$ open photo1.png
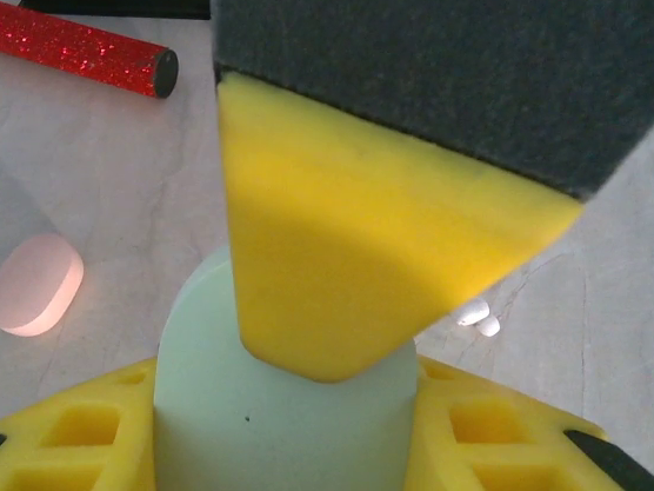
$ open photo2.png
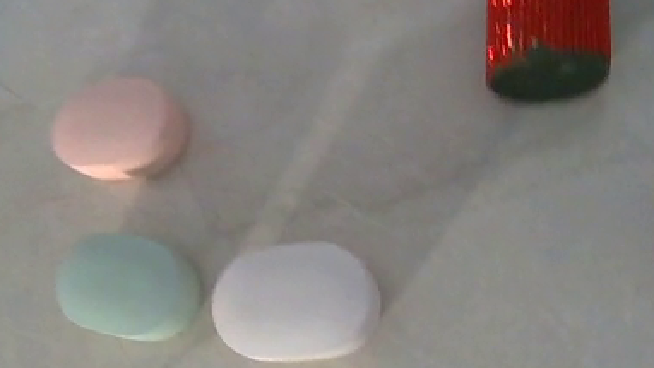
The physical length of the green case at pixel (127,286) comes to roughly 6.2 cm.
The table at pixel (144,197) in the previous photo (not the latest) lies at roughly 31.7 cm from the camera.
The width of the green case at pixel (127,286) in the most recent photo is 4.0 cm.
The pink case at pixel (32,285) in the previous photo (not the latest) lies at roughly 26.1 cm from the camera.
